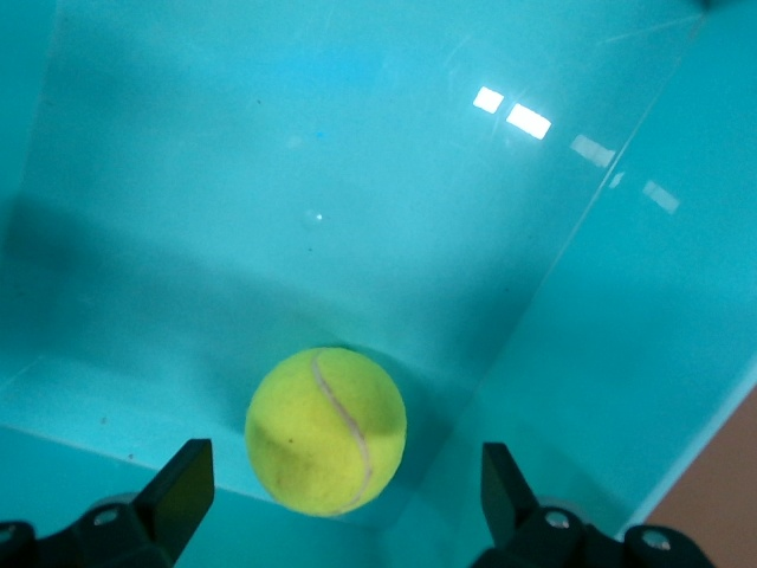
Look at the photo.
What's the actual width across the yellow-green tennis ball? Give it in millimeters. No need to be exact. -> About 63 millimeters.
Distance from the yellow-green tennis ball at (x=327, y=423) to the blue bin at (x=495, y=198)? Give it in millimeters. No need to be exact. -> About 112 millimeters.
